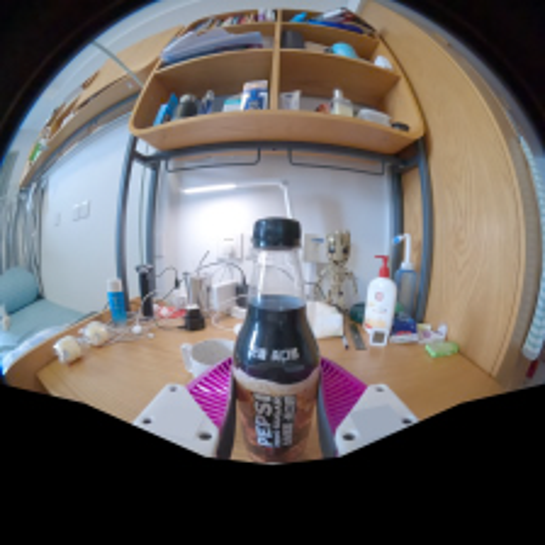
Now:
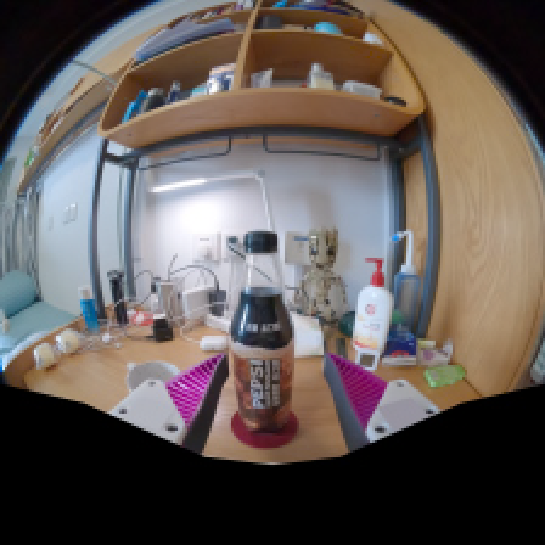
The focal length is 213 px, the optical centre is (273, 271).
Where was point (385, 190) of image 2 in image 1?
[386, 200]
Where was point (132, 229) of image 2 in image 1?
[156, 228]
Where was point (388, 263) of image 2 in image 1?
[390, 261]
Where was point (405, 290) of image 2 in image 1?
[404, 283]
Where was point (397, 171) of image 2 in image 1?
[397, 184]
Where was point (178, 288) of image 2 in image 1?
[208, 282]
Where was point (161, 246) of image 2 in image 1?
[185, 245]
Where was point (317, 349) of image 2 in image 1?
[338, 330]
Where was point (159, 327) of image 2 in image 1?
[192, 317]
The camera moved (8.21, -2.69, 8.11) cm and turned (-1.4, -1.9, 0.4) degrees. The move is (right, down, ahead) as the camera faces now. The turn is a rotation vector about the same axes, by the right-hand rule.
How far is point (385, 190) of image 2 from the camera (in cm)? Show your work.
Match in image 1: (386, 200)
Lens distortion: too large to triangulate
Depth ≈ 56.9 cm
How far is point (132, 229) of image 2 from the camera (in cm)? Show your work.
Match in image 1: (156, 228)
Lens distortion: too large to triangulate
Depth ≈ 60.8 cm
